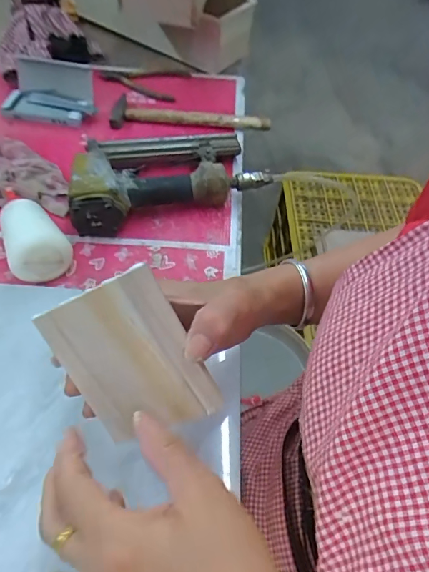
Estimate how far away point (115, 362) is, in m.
0.272
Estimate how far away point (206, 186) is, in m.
0.515
